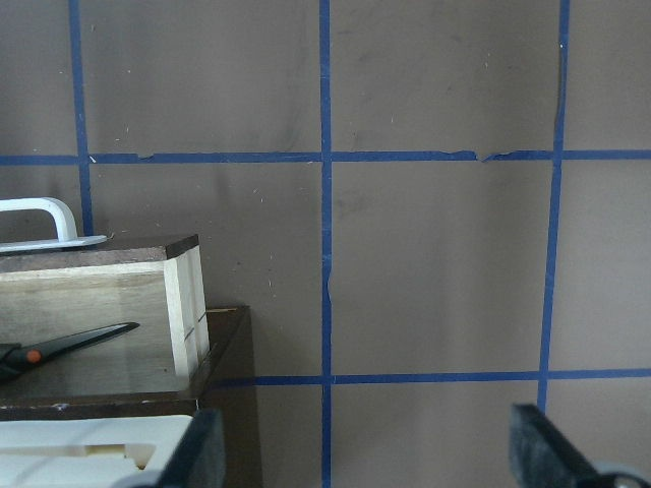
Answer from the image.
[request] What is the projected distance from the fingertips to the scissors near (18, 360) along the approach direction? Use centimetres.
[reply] Approximately 19.0 cm.
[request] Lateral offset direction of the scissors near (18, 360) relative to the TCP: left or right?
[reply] Left.
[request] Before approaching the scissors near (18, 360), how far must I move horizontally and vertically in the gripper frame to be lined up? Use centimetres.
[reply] 24.8 cm to the left; 5.0 cm down.
